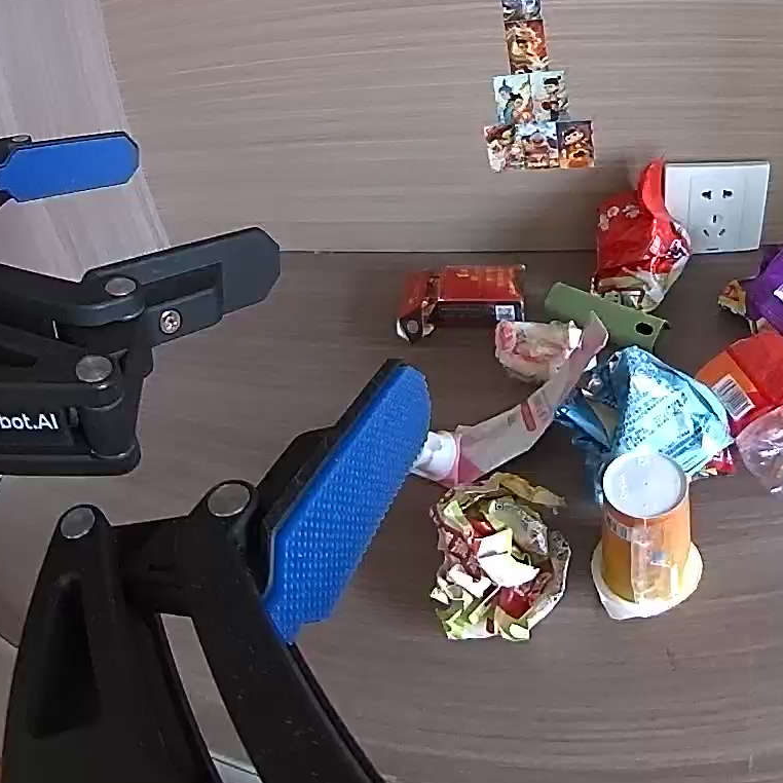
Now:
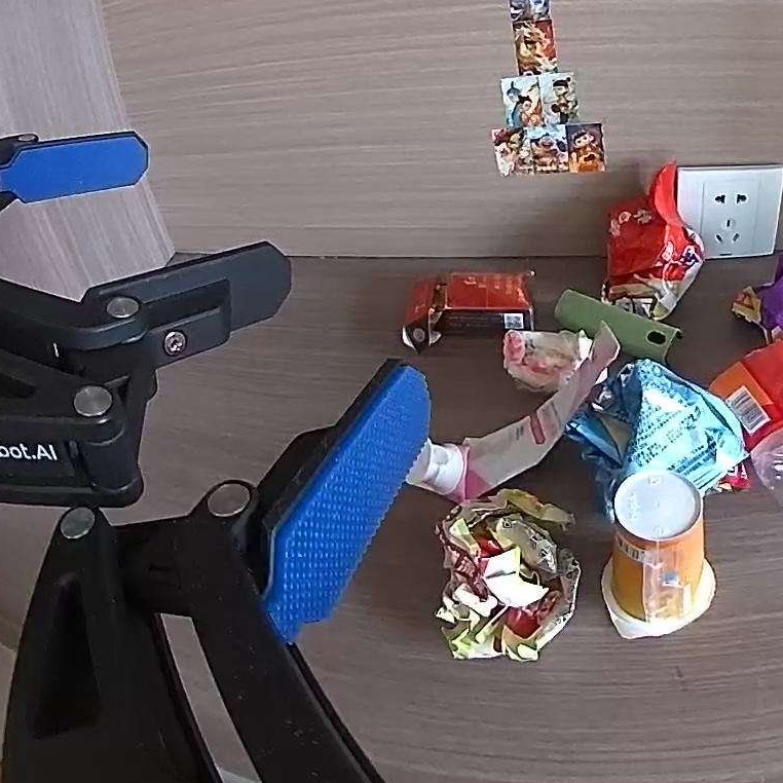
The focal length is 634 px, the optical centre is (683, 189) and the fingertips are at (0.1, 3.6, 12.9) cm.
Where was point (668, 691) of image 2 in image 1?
[658, 670]
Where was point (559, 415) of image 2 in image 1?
[549, 402]
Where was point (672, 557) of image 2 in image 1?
[659, 535]
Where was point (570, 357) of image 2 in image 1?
[560, 346]
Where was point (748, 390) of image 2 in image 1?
[733, 379]
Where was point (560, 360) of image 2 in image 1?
[550, 349]
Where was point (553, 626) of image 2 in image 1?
[544, 606]
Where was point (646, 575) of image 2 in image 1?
[635, 554]
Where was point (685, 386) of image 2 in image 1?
[672, 373]
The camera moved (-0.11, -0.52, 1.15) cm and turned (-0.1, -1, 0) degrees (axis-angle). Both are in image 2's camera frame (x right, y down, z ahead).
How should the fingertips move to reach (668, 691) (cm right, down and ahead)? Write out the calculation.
In image 1: (658, 670)
Lens distortion: too large to triangulate
Depth by eye ~ 22.9 cm
Right of the camera ~ -0.7 cm
Down from the camera ~ 23.7 cm
Offset = (right, down, depth) - fingertips = (-0.7, 23.7, 22.9) - (0.1, 3.6, 12.9) = (-0.8, 20.1, 10.0) cm
Between the fingers? no
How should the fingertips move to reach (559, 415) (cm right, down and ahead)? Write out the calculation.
In image 1: (549, 402)
Lens distortion: too large to triangulate
Depth by eye ~ 34.9 cm
Right of the camera ~ -7.3 cm
Down from the camera ~ 13.2 cm
Offset = (right, down, depth) - fingertips = (-7.3, 13.2, 34.9) - (0.1, 3.6, 12.9) = (-7.4, 9.6, 22.0) cm
Between the fingers? no
